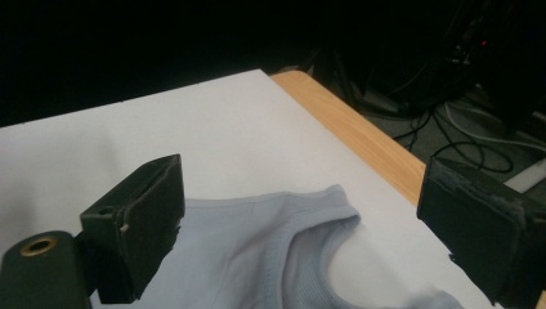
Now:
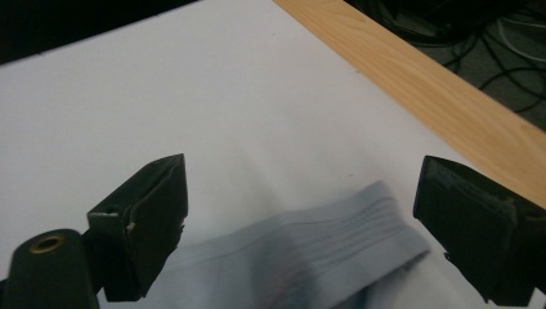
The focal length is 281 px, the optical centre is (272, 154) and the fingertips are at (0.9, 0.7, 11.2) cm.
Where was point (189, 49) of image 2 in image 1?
[220, 106]
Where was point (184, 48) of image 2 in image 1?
[216, 105]
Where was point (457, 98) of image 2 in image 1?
[386, 149]
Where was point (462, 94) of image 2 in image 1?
[389, 146]
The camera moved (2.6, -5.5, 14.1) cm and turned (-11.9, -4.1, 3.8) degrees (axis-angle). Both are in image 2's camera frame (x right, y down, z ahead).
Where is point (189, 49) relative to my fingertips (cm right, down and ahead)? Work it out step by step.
In image 1: (220, 106)
Lens distortion: small
With the camera's turn undone = (220, 106) rotated by (11.9, 4.1, -3.8) degrees = (233, 47)
Shift in x = 233 - 189 = 44 px
Pixels from centre = 233 - 272 = -39 px
Depth = (focal length * move right - pixels from centre * move ahead) / shift = (281 * 2.6 - (-39) * 14.1) / 44 = (730.6 - (-549.9)) / 44 = 1280.5 / 44 = 29.1 cm
Right of the camera = (x - centre x) * depth / focal length = (189 - 272) * 29.1 / 281 = -8.6 cm
Down from the camera = (y - centre y) * depth / focal length = (49 - 154) * 29.1 / 281 = -10.9 cm
From the fingertips = (right, down, depth) - fingertips = (-8.6, -10.9, 29.1) - (0.9, 0.7, 11.2) = (-9.5, -11.6, 17.9) cm
Between the fingers? no
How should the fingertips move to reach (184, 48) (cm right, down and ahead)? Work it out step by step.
In image 1: (216, 105)
Lens distortion: small
With the camera's turn undone = (216, 105) rotated by (11.9, 4.1, -3.8) degrees = (229, 46)
Shift in x = 229 - 184 = 45 px
Pixels from centre = 229 - 272 = -43 px
Depth = (focal length * move right - pixels from centre * move ahead) / shift = (281 * 2.6 - (-43) * 14.1) / 45 = (730.6 - (-606.3)) / 45 = 1336.9 / 45 = 29.7 cm
Right of the camera = (x - centre x) * depth / focal length = (184 - 272) * 29.7 / 281 = -9.3 cm
Down from the camera = (y - centre y) * depth / focal length = (48 - 154) * 29.7 / 281 = -11.2 cm
From the fingertips = (right, down, depth) - fingertips = (-9.3, -11.2, 29.7) - (0.9, 0.7, 11.2) = (-10.2, -11.9, 18.5) cm
Between the fingers? no
